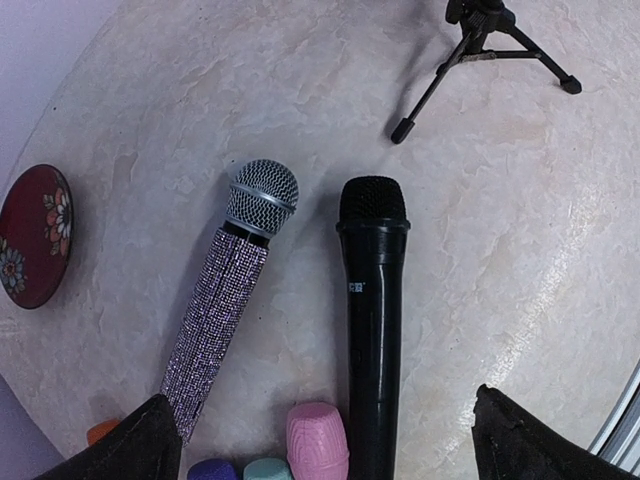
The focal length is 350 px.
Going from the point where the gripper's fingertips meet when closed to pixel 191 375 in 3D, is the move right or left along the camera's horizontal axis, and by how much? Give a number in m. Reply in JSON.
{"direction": "left", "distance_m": 0.096}

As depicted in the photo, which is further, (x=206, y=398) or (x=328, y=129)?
(x=328, y=129)

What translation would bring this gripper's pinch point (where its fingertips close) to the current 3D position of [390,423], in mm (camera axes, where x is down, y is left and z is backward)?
(75, -47, -125)

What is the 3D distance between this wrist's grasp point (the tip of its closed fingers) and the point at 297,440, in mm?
147

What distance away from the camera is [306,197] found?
273 millimetres

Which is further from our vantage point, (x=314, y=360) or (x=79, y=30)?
(x=79, y=30)

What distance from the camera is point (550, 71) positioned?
10.07 inches

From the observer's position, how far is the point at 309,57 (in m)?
0.29

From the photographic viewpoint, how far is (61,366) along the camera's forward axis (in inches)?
11.48

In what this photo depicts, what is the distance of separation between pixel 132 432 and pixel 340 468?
193 millimetres

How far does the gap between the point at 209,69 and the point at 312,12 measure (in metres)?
0.11

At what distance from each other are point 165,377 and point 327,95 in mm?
262

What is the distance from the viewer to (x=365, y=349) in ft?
0.72

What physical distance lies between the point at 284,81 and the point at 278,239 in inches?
5.50

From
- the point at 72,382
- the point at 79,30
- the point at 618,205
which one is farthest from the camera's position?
the point at 79,30

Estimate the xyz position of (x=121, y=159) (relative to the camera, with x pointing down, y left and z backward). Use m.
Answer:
(-0.080, 0.197, -0.305)

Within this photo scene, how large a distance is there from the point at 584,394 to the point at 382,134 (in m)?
0.28

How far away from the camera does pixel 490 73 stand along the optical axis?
0.26 m

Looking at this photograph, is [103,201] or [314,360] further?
[103,201]

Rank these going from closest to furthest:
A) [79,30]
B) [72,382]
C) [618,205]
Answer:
1. [618,205]
2. [72,382]
3. [79,30]

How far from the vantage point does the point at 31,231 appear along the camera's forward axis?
307 mm

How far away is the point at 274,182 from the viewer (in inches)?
9.07

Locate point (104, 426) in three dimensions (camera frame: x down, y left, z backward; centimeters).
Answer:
(16.6, 19.3, -24.4)

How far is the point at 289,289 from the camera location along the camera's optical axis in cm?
26.7

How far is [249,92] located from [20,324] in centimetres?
37.6

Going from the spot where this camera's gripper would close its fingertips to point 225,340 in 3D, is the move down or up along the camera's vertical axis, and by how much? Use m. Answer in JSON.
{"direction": "down", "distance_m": 0.021}

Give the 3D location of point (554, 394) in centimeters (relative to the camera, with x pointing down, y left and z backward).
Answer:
(12.6, -19.1, -22.6)
